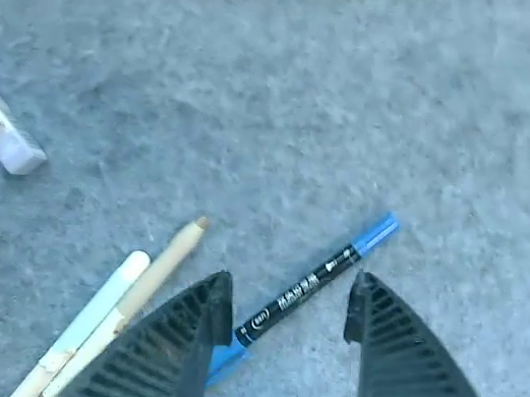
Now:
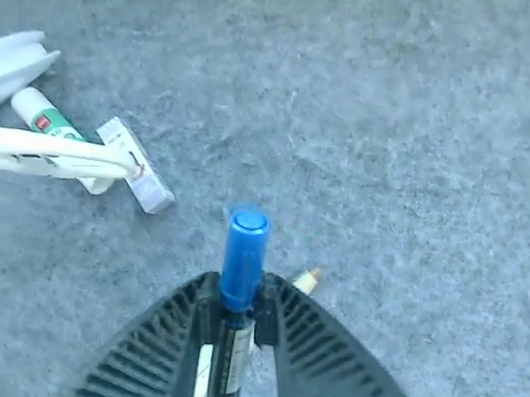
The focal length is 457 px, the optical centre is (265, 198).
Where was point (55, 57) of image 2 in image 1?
out of view
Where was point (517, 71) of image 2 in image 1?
out of view
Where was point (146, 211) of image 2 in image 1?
[12, 172]
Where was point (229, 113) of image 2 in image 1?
[96, 58]
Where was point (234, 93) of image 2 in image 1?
[100, 36]
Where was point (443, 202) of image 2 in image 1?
[326, 137]
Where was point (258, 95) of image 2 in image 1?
[128, 37]
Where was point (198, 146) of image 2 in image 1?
[66, 96]
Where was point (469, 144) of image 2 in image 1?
[350, 76]
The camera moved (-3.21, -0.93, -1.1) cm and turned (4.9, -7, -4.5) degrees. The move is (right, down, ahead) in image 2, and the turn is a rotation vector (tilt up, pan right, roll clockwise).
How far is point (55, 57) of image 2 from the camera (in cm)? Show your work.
In image 1: out of view, so can't triangulate
Estimated depth ≈ 30.5 cm
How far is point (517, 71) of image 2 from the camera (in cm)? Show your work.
In image 1: out of view, so can't triangulate
Estimated depth ≈ 24.2 cm
